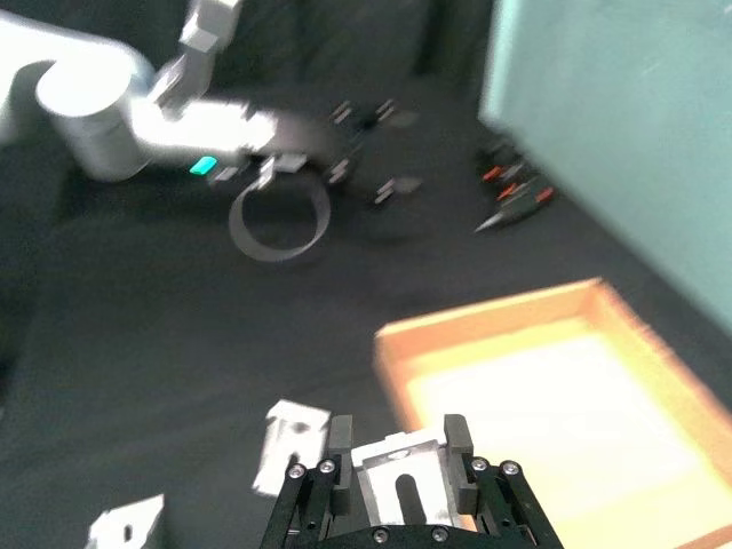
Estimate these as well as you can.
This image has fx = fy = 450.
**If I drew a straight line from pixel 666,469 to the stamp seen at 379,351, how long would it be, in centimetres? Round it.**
No stamp in view

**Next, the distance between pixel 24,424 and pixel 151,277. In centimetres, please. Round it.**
15

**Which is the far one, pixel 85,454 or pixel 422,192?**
pixel 422,192

